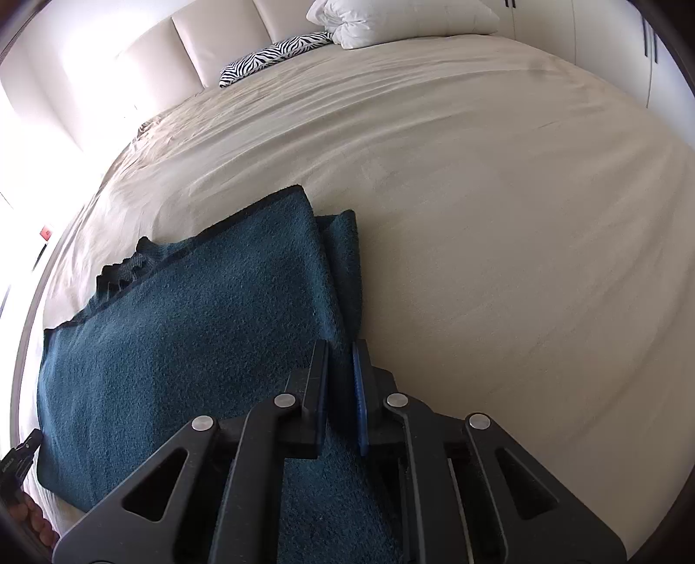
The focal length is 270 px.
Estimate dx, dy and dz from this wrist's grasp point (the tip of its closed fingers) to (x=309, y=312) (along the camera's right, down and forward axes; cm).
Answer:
(-1.9, -1.8, 1.8)

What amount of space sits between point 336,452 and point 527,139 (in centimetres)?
29.2

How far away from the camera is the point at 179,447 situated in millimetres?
50

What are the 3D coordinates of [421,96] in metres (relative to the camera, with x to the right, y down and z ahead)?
(0.099, -0.231, 0.274)

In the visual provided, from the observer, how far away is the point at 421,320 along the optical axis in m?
0.136

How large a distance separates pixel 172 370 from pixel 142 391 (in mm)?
34

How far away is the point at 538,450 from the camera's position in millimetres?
81

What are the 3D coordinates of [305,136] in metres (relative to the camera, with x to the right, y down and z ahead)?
(-0.043, -0.166, 0.281)

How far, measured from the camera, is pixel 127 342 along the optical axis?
17.7 cm

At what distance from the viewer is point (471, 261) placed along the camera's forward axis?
5.72 inches

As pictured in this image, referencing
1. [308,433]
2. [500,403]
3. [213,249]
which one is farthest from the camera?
[213,249]

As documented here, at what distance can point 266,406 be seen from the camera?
7.1 cm

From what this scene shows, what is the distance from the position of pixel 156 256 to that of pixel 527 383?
333 millimetres

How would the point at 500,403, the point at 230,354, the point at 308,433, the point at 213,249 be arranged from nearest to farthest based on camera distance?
the point at 308,433
the point at 500,403
the point at 230,354
the point at 213,249

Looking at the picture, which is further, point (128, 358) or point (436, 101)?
point (436, 101)

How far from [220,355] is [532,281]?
188mm

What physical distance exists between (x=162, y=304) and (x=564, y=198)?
337 millimetres

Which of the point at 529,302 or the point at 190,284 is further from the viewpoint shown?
the point at 190,284

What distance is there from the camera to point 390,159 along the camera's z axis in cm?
21.7

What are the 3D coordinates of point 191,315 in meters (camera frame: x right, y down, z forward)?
(-0.110, 0.026, 0.174)

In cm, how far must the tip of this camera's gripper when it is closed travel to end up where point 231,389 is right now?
6.6

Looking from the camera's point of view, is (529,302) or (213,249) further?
(213,249)

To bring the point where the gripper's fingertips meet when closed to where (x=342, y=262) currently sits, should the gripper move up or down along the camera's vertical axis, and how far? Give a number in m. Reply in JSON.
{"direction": "up", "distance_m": 0.047}

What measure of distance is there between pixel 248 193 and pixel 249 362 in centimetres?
18.2

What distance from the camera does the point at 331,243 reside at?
0.175 metres

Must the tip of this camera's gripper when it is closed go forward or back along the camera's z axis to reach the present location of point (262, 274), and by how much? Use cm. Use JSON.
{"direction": "forward", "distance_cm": 4.5}

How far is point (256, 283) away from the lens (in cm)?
17.2
